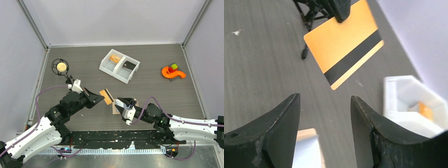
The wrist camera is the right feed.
Give the 3D distance separating pixel [338, 97] and the card at [345, 44].
25.6 cm

Identify whichever of pixel [305, 72] and pixel [367, 45] lies farther from the camera.
Pixel [305, 72].

Which of these is closer to the viewer: pixel [231, 127] or the card at [345, 44]?
Looks like the card at [345, 44].

Need depth of pixel [258, 113] from the camera.
Estimated at 30.3 cm.

I'd like the distance from the camera to pixel [408, 135].
7.5 cm from the camera.

If I'm looking through this camera, how far away is pixel [233, 13]?
36.8 cm.

Depth estimate for pixel [338, 97], please.
Its depth is about 42.4 cm.

